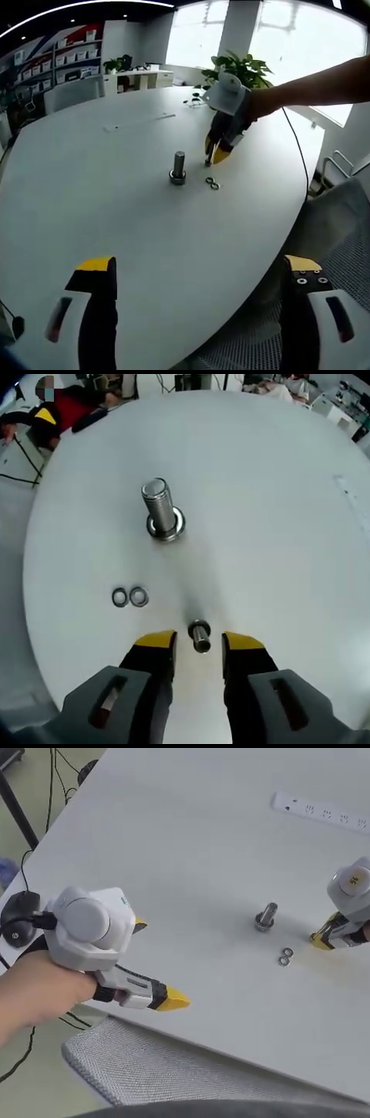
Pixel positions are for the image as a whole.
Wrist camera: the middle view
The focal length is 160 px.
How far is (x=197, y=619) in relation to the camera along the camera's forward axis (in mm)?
137

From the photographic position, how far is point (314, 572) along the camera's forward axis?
0.142 metres

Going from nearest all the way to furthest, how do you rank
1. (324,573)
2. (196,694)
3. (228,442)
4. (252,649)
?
1. (252,649)
2. (196,694)
3. (324,573)
4. (228,442)

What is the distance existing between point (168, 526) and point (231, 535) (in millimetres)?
63

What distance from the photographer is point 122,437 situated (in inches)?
8.68

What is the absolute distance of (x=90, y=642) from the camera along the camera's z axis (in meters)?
0.133

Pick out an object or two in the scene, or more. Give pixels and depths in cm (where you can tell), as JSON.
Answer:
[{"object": "small upright bolt", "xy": [200, 635]}, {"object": "large upright bolt", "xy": [161, 510], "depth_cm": 11.3}]

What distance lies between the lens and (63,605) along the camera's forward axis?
145 mm

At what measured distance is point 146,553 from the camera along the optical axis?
0.156 meters

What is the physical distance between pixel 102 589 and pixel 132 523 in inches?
2.94

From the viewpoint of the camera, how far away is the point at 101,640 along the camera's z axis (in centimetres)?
13.4

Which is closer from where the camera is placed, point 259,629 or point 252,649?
point 252,649

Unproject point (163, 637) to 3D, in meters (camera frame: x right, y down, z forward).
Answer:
(-0.014, 0.047, 0.091)

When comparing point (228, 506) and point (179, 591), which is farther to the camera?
point (228, 506)

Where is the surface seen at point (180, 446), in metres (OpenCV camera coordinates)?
(-0.008, -0.167, 0.200)

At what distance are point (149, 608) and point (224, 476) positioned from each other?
172 millimetres

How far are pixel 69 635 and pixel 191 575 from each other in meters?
0.154

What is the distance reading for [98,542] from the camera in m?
0.163
